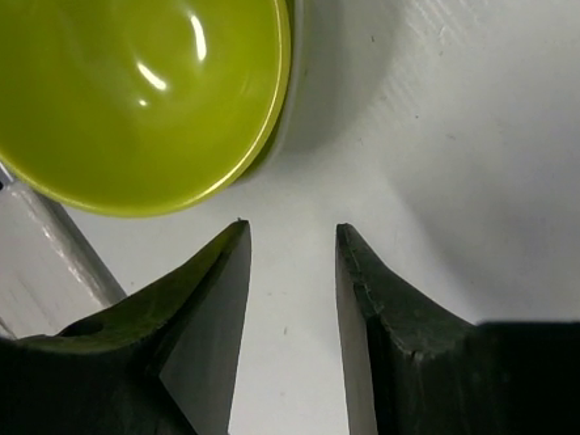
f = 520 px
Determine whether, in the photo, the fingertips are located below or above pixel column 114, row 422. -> above
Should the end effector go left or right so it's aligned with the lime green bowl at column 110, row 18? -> left
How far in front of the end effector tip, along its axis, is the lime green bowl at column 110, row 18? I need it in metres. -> 0.087m
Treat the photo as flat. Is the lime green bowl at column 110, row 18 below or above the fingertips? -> above
